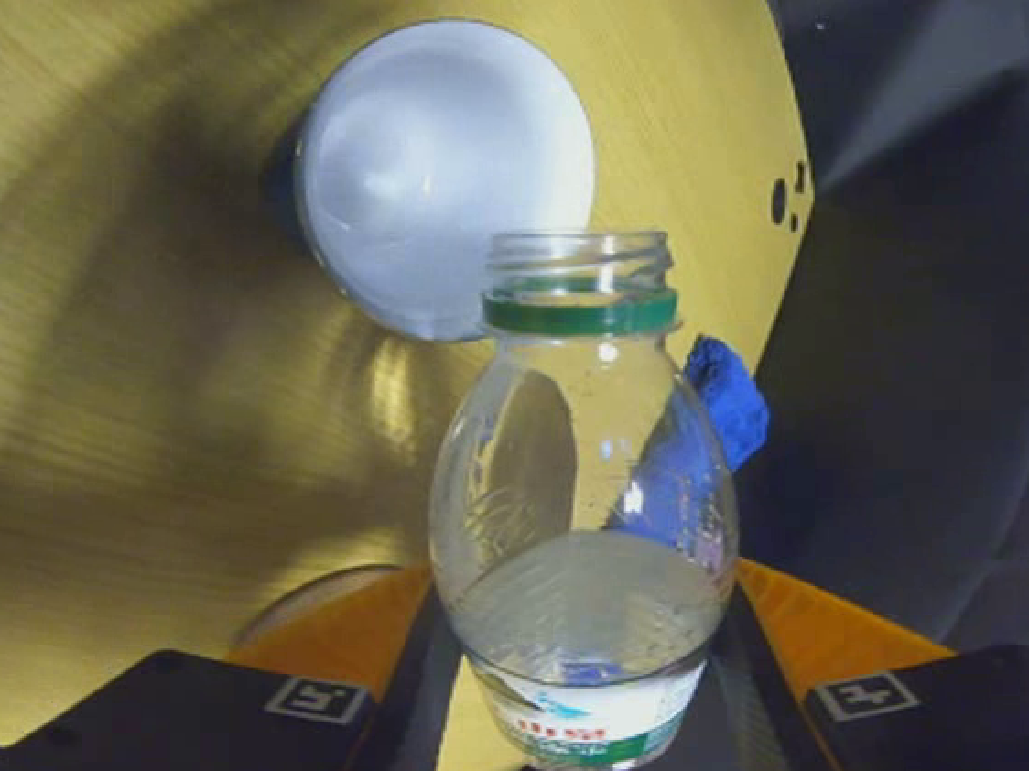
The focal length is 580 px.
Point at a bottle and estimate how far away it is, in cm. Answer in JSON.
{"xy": [584, 489], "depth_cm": 9.3}
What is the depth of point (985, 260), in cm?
41.9
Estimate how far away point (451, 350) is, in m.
0.196
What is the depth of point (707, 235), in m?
0.372
